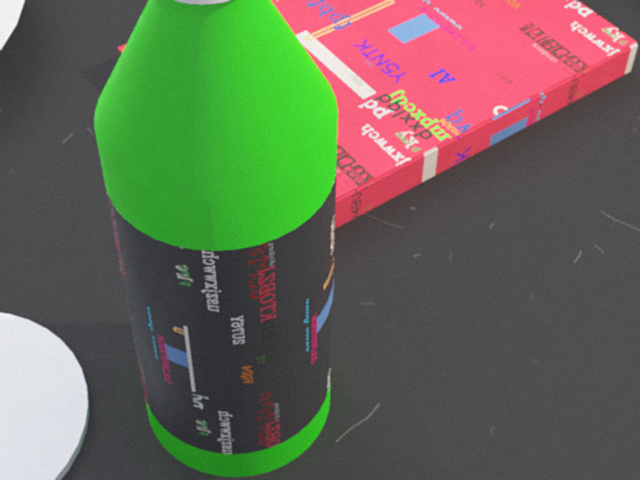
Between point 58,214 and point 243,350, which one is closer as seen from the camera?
point 243,350

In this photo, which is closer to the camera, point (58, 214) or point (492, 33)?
point (58, 214)

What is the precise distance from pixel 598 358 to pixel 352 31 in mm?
194

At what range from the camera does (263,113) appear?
0.929 ft

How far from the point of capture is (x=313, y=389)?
0.37 metres

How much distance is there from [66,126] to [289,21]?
0.11m

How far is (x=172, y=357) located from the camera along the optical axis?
1.130 ft

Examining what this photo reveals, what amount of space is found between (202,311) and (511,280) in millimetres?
167

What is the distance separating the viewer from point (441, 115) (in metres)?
0.49

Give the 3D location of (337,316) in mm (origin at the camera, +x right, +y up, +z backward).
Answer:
(7, -29, -436)

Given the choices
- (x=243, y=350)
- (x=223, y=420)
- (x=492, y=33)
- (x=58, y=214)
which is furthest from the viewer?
(x=492, y=33)

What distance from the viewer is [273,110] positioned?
285 mm

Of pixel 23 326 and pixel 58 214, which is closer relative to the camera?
pixel 23 326

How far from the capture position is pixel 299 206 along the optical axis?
11.91 inches

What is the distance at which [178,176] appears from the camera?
28.6 centimetres

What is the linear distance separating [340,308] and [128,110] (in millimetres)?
171

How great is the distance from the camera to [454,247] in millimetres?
460

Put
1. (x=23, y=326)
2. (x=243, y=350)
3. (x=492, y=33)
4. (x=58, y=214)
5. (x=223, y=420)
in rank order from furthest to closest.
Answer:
(x=492, y=33), (x=58, y=214), (x=23, y=326), (x=223, y=420), (x=243, y=350)

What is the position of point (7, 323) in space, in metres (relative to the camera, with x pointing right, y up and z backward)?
(-0.117, -0.031, -0.427)

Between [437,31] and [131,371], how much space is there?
0.714 ft

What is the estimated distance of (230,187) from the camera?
287mm

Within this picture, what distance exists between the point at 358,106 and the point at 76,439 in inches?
7.40

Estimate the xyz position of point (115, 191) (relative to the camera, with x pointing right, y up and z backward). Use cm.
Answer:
(-5.4, 1.3, -30.5)
